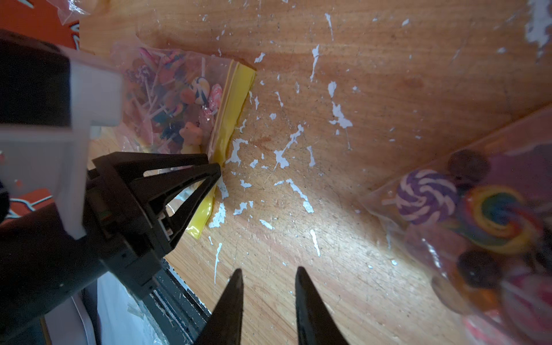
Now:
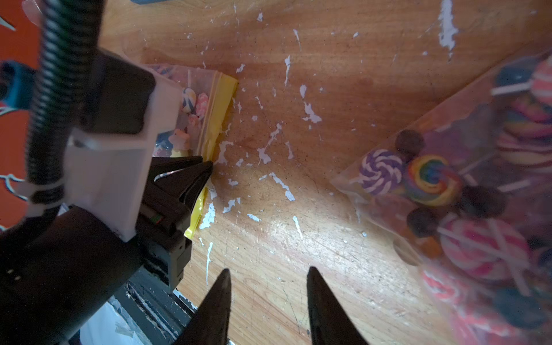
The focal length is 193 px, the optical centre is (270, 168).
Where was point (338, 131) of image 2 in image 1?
[372, 140]
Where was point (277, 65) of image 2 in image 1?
[303, 57]
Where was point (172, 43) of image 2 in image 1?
[185, 25]
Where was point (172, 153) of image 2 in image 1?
[183, 148]
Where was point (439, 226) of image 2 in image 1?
[503, 279]
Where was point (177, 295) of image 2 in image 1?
[185, 289]
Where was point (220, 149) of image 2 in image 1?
[233, 146]
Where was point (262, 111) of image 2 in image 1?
[282, 109]
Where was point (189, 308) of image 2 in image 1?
[197, 302]
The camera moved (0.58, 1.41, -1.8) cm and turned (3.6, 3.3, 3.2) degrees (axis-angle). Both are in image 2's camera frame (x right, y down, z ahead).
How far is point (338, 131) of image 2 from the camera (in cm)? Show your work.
Same point in image 1: (372, 140)
Lens distortion: small
Without the rotation = (372, 140) rotated by (-3.6, -3.3, -3.2) degrees = (356, 148)
Parallax in x = 356 - 338 = 18 px
Pixels from centre = 356 - 270 = 86 px
Depth = (focal length * move right - pixels from centre * move ahead) / parallax = (193 * 0.58 - 86 * (-1.8)) / 18 = (111.94 - (-154.8)) / 18 = 266.74 / 18 = 14.8 cm
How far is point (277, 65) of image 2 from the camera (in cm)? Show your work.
Same point in image 1: (303, 57)
Lens distortion: small, but non-square pixels can throw off triangulation
Depth ≈ 17.0 cm
